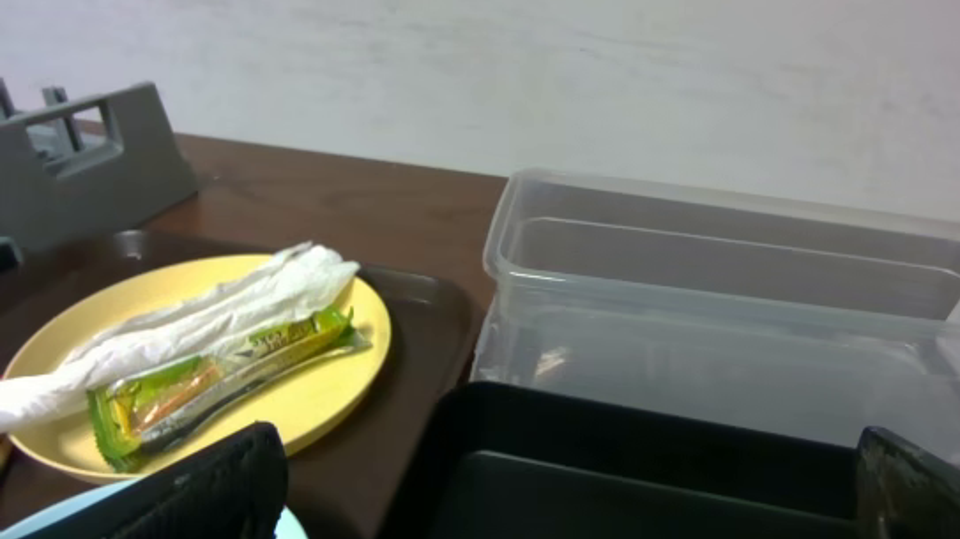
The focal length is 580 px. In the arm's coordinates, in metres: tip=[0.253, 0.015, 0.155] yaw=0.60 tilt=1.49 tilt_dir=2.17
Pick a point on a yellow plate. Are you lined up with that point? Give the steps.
Yellow plate: at (312, 398)
Going straight down, the gripper lands: below the picture
Gap right in the picture ≈ -0.128 m
Gap up in the picture ≈ 0.171 m
Picture right, in the arm's axes = (cos(yaw), sin(yaw)) = (cos(0.60), sin(0.60)) = (0.825, 0.565)
Picture up, in the arm's axes = (-sin(yaw), cos(yaw)) = (-0.565, 0.825)
Move = gap right · picture right + gap up · picture up = -0.128 · (0.825, 0.565) + 0.171 · (-0.565, 0.825) = (-0.202, 0.069) m
New position = tip + move = (0.253, 0.015) + (-0.202, 0.069) = (0.051, 0.084) m
Length of the move = √((-0.202)² + 0.069²) = 0.213 m
Lined up (within 0.02 m)? 0.213 ≥ 0.02, so no
